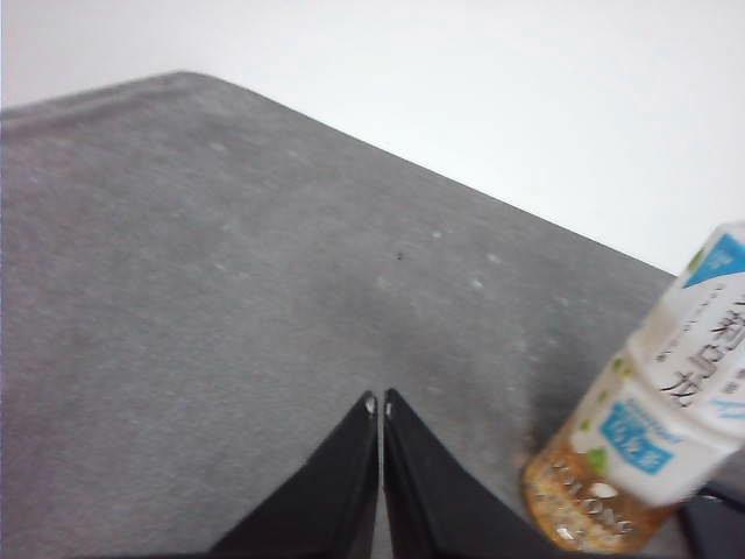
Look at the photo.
> gap between jaw tips and the bottle at (658, 422)? In mm, please. Digits only.
159
